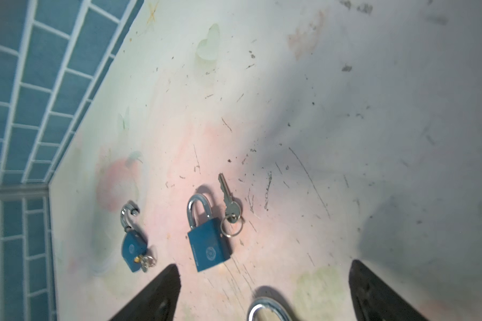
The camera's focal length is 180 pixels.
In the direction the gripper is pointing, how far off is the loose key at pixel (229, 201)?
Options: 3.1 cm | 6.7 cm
6.7 cm

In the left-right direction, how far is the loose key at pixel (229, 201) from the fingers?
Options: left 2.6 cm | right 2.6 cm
left 2.6 cm

